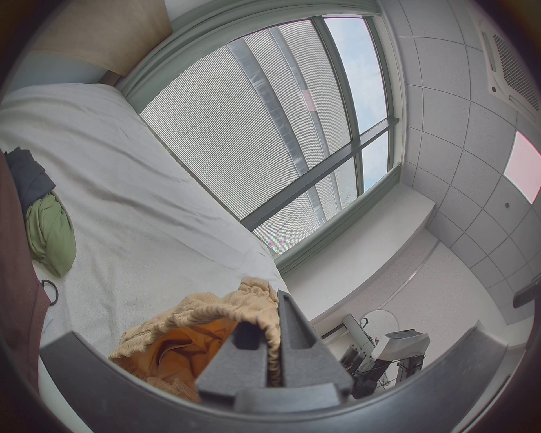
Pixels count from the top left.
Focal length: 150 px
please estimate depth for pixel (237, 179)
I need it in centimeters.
around 129cm
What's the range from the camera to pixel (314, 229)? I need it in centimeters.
around 203cm
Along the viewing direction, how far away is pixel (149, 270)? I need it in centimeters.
around 28cm
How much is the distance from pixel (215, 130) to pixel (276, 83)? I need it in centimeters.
around 62cm
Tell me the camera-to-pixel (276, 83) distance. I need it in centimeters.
around 91cm
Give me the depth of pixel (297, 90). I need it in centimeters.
around 100cm
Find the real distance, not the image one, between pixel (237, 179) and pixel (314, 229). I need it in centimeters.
around 130cm
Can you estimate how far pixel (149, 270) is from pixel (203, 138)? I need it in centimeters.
around 102cm
